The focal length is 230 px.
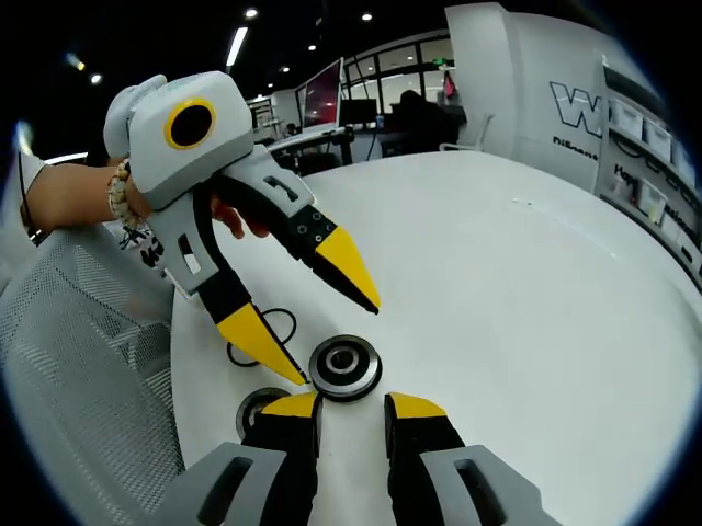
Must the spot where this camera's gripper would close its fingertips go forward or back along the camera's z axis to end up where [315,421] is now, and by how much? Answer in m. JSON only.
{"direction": "back", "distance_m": 0.045}

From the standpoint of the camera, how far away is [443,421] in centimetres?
7.4

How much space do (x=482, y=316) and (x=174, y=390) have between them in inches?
10.26

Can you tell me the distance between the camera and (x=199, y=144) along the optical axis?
0.08 m

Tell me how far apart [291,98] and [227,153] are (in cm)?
481.1

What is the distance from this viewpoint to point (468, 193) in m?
0.38

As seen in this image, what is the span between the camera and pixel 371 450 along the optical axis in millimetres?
104

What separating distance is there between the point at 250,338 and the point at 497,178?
61.5 cm

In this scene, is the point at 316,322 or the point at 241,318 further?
the point at 316,322

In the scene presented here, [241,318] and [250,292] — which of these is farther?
[250,292]

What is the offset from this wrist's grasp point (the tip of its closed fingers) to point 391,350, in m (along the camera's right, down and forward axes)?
(0.021, -0.012, 0.030)

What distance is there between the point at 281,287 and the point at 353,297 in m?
0.12

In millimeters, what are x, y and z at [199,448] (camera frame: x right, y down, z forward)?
(-105, 115, 99)

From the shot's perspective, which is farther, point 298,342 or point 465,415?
point 298,342

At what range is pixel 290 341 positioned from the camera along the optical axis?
0.17 meters

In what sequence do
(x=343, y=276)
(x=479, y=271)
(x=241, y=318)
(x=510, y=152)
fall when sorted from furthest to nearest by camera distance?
(x=510, y=152)
(x=479, y=271)
(x=343, y=276)
(x=241, y=318)

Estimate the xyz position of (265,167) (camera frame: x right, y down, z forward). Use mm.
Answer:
(-55, -69, 125)

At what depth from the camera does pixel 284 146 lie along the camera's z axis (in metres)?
0.54

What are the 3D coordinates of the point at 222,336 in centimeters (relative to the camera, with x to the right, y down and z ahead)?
(-11.6, 5.1, 17.7)

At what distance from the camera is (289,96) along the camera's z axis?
10.823ft

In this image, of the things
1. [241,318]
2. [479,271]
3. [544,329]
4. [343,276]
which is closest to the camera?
[241,318]

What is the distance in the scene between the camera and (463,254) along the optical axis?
231 mm

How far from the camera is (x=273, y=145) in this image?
21.88 inches

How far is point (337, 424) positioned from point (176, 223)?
147mm

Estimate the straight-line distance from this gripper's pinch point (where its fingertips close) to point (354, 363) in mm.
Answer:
14

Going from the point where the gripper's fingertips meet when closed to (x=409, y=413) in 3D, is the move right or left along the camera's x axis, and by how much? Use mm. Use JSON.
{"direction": "right", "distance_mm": 19}

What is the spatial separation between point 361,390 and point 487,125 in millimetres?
2097
